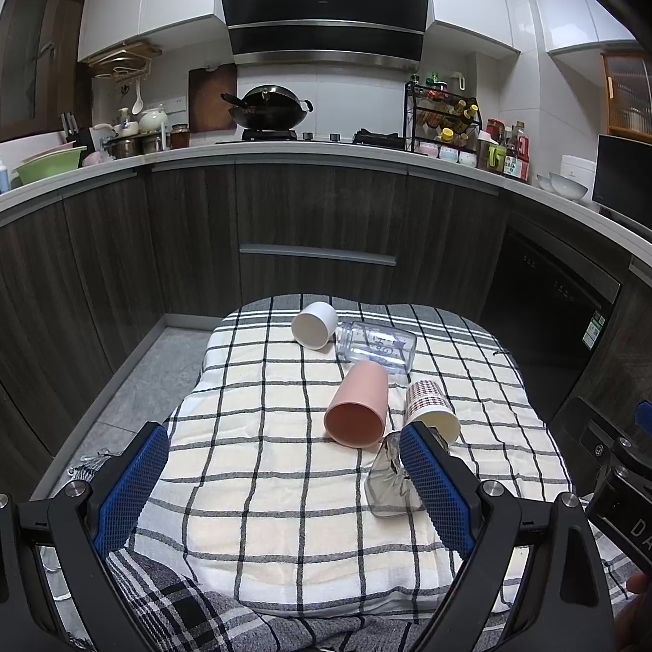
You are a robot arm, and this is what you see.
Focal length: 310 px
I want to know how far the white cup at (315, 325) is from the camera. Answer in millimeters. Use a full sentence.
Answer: The white cup at (315, 325) appears at a camera distance of 493 millimeters.
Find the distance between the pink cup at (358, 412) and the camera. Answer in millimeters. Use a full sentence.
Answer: The pink cup at (358, 412) sits 353 millimeters from the camera.
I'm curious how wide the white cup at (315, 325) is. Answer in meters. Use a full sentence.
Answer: The width of the white cup at (315, 325) is 0.082 meters.
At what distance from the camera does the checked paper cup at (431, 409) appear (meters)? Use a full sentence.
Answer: Looking through the camera, the checked paper cup at (431, 409) is about 0.318 meters away.
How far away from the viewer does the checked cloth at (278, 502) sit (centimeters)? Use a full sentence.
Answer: From the lens, the checked cloth at (278, 502) is about 29.6 centimeters away.
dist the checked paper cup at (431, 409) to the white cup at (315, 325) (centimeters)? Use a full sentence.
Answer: The 3D distance between the checked paper cup at (431, 409) and the white cup at (315, 325) comes to 23.5 centimeters.
